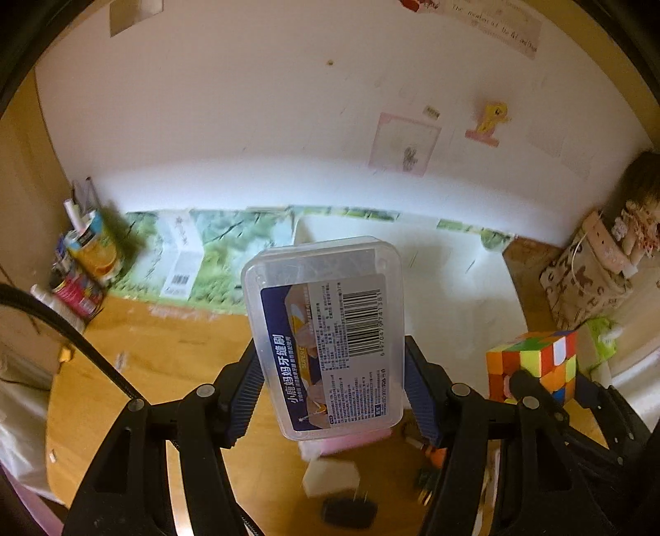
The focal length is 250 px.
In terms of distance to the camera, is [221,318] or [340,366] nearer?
[340,366]

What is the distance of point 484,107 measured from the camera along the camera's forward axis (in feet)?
0.63

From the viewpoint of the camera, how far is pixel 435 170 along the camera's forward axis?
0.27 meters

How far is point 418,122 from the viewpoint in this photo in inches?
8.74

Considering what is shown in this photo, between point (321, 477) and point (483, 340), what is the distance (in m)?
0.30

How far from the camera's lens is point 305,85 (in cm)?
19.5

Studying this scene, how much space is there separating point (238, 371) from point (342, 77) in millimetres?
252

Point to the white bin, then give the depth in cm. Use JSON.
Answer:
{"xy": [454, 264], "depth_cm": 39.2}

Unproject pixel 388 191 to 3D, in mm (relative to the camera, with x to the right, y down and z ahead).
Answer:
(72, -105, 299)

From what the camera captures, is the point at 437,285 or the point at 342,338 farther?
the point at 437,285

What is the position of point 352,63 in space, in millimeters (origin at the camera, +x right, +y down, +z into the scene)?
(20, -200, 175)

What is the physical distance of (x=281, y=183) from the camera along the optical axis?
11.47 inches

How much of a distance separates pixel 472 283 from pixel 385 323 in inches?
14.26

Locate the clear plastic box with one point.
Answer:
(326, 334)

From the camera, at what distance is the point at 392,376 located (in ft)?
0.34

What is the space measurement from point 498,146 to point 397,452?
1.270ft

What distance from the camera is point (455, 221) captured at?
32.9cm

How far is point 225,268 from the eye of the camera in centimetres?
37.5

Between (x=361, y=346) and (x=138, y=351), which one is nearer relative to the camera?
(x=361, y=346)
